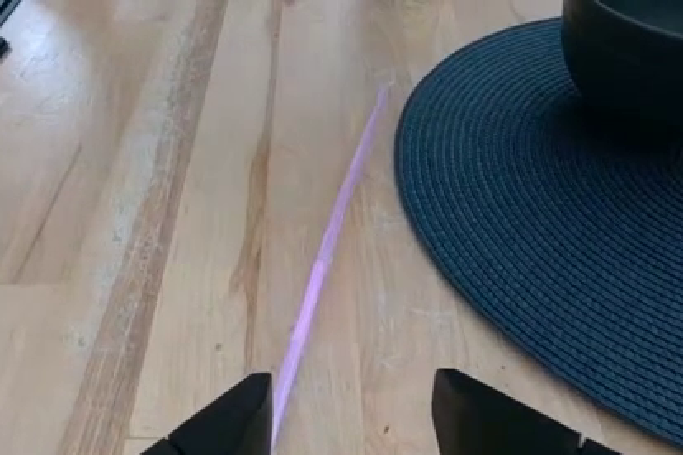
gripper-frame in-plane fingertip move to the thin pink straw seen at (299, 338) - 10 millimetres left; 46 millimetres down.
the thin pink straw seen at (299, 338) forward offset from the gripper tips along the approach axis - 122 millimetres.
